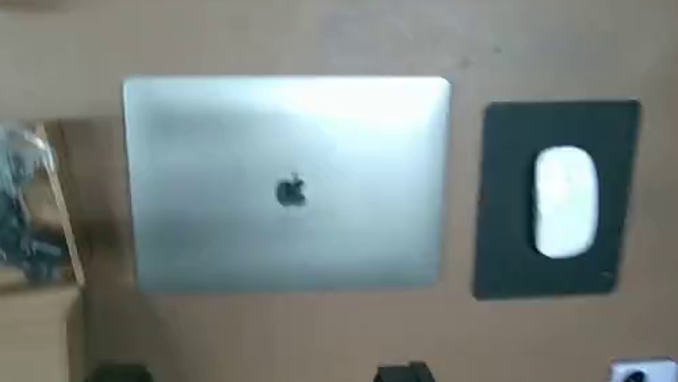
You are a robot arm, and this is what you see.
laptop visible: yes
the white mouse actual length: 4 inches
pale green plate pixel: not in view
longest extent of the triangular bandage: not visible
